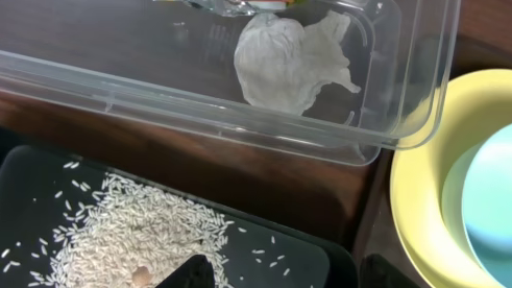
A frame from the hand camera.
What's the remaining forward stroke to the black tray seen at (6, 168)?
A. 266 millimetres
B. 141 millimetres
B.
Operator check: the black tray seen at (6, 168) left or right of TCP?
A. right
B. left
B.
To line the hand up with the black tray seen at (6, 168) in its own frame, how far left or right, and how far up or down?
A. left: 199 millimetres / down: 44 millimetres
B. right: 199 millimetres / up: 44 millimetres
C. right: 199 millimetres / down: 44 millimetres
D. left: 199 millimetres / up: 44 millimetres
A.
